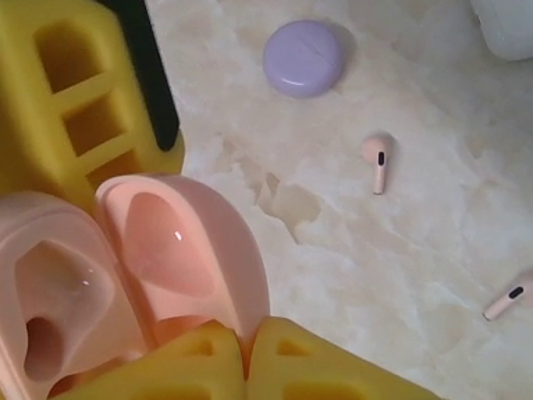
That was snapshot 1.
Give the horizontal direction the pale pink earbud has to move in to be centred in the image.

left

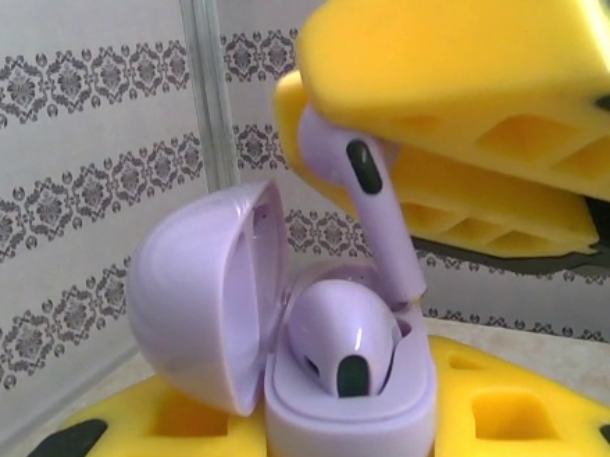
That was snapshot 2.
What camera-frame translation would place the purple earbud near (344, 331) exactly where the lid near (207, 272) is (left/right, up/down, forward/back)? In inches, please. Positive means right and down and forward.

(-0.6, -0.3, 0.0)

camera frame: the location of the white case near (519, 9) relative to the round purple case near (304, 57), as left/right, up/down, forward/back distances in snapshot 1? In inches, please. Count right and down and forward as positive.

(4.7, -1.0, -0.9)

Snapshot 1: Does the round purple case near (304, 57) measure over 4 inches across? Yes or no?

No.

